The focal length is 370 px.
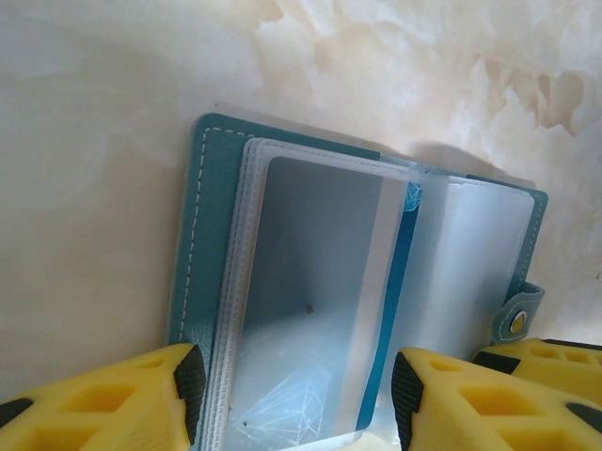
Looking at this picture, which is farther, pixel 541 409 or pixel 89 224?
pixel 89 224

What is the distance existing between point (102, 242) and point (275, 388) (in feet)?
0.200

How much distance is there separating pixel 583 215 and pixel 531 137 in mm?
74

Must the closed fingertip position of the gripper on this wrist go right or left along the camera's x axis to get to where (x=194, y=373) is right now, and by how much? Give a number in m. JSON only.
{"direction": "left", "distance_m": 0.024}

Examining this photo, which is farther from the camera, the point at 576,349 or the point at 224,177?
the point at 576,349

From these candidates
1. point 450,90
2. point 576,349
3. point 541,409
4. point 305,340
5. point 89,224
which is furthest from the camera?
point 576,349

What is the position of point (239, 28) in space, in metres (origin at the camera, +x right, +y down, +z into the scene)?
(-0.014, -0.049, 0.090)

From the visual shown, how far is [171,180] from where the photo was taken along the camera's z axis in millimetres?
90

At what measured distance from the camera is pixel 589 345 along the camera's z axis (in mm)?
160

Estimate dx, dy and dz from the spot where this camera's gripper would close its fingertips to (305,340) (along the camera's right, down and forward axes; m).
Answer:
(0.002, -0.002, 0.013)

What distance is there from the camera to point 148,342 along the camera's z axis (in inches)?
3.76

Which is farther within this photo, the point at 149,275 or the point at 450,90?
the point at 450,90

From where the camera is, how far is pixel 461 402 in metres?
0.064

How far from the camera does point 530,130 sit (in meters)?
0.159

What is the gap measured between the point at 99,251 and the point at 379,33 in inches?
3.89

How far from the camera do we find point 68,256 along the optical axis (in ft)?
0.270

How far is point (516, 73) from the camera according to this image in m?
0.146

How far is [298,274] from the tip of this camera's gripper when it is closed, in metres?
0.023

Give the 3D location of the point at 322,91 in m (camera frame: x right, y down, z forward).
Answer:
(0.008, -0.039, 0.105)

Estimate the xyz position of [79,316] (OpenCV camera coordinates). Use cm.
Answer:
(-5.1, 2.1, 8.6)

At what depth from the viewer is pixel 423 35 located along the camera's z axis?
0.390 feet

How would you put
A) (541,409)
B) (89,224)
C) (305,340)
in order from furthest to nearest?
1. (305,340)
2. (89,224)
3. (541,409)

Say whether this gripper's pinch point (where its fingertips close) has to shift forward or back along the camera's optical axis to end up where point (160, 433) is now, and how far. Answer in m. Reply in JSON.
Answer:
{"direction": "back", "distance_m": 0.026}

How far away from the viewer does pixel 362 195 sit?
0.107 m

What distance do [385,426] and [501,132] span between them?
0.125 meters

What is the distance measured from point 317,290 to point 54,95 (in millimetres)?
78

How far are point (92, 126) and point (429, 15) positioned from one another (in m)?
0.106
